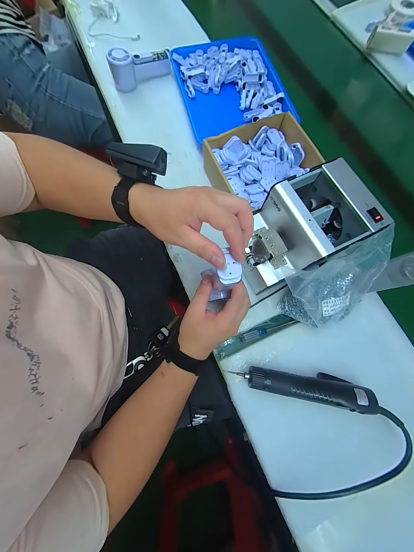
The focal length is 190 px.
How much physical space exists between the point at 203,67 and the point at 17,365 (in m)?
0.720

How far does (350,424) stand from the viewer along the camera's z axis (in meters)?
0.299

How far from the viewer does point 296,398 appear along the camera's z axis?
30.9 centimetres

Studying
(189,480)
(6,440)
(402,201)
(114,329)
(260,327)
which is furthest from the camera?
(189,480)

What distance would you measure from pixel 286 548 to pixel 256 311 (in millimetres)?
912

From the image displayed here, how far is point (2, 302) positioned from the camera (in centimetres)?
19.6

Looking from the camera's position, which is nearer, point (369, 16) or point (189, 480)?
point (369, 16)

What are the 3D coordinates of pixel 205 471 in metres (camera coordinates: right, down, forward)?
(-0.008, 0.935, 0.907)

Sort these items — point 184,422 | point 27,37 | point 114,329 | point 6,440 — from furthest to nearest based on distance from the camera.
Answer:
point 27,37
point 184,422
point 114,329
point 6,440

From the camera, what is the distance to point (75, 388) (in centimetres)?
23.8

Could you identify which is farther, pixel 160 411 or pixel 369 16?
pixel 369 16

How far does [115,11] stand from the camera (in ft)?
1.831

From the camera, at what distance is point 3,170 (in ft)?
0.753

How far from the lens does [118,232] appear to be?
1.599 feet

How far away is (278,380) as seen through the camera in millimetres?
308

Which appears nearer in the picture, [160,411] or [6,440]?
[6,440]

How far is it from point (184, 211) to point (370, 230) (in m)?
0.249

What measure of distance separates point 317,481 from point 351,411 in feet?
0.372

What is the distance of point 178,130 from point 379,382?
669 millimetres

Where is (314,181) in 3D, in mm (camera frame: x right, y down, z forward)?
(170, -151, 302)

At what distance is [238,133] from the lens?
397 millimetres

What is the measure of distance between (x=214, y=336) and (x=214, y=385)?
0.198m

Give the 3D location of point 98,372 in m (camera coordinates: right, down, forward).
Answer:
(-0.154, 0.137, 0.270)
